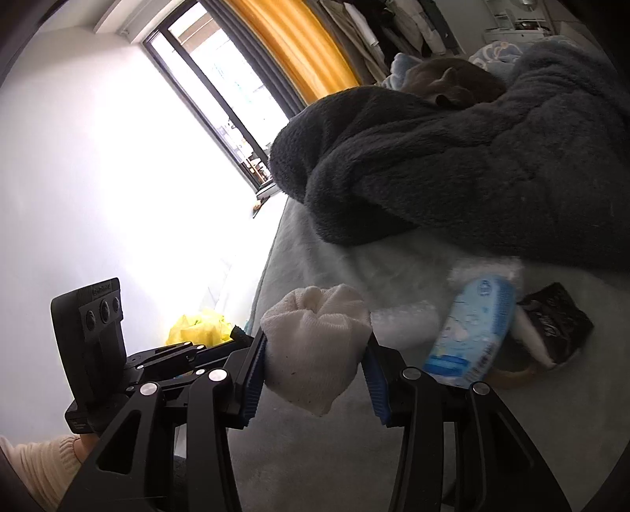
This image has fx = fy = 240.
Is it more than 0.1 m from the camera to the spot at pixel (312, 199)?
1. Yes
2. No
1
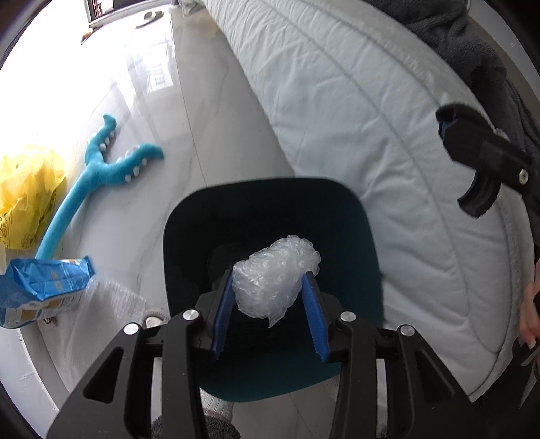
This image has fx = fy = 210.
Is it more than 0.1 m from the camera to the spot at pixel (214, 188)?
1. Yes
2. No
1
